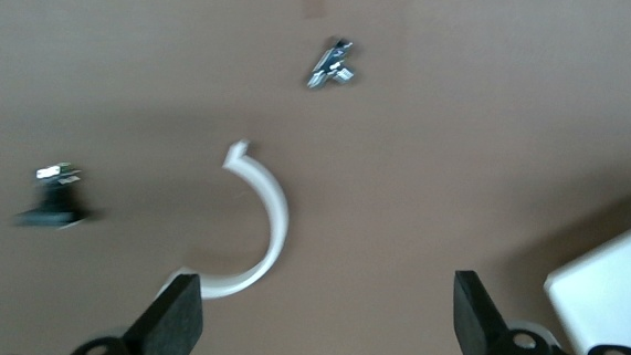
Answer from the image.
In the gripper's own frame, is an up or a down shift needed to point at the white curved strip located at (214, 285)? down
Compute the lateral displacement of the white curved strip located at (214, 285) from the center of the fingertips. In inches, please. left by 5.9 in
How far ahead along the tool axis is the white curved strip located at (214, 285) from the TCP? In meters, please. 0.304 m
